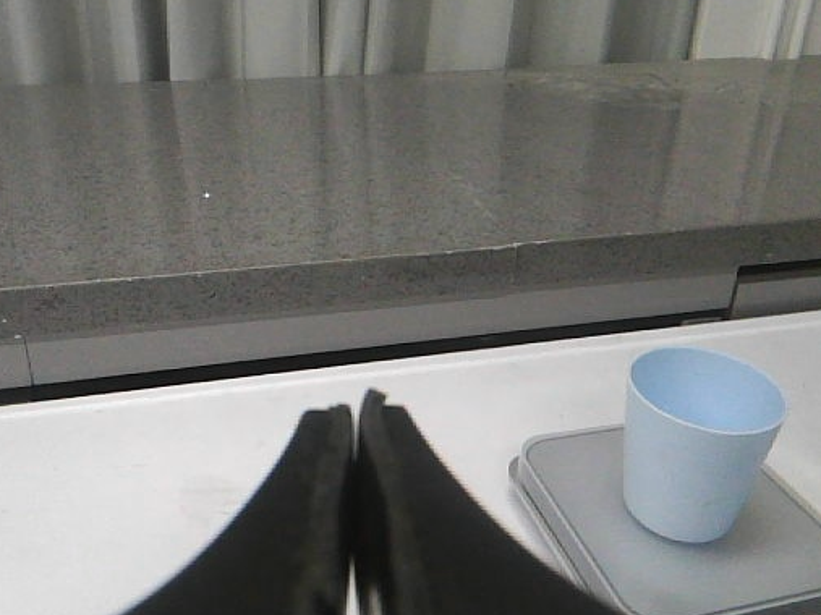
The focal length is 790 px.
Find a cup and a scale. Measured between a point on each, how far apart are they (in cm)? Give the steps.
Cup: pixel (716, 415), depth ≈ 42.4 cm
Scale: pixel (763, 598), depth ≈ 38.9 cm
Offset across the image ≈ 8.3 cm
Depth offset = 42.4 − 38.9 = 3.5 cm
Total distance = √(offset across the image² + depth offset²) = √(8.3² + 3.5²) = 9.0 cm
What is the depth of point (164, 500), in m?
0.503
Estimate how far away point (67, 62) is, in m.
1.115
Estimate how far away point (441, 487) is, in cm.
9.3
